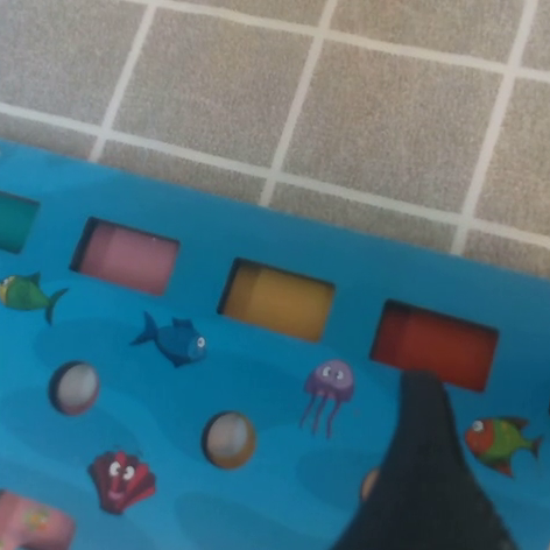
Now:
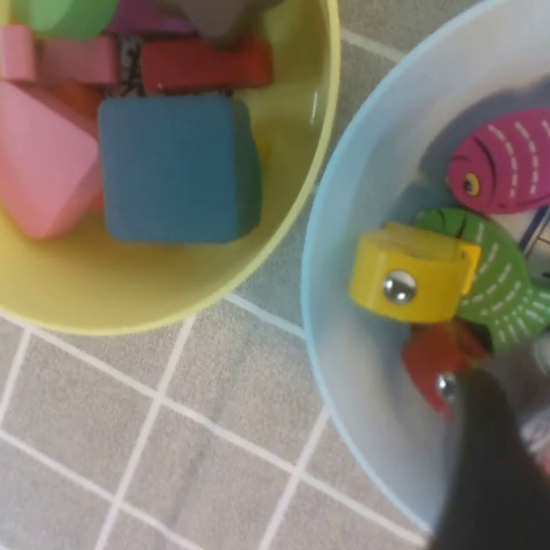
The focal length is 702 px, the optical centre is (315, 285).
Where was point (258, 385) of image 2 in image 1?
out of view
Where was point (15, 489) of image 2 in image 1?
out of view
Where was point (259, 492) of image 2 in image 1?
out of view
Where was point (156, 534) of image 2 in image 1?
out of view
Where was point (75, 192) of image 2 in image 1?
out of view
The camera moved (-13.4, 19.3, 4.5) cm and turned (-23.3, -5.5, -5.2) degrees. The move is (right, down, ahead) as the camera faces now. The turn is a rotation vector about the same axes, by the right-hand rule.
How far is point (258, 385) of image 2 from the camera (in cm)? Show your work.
Same point in image 1: out of view, so can't triangulate
Depth ≈ 21.2 cm
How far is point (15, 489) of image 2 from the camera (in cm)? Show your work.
Same point in image 1: out of view, so can't triangulate
Depth ≈ 24.3 cm
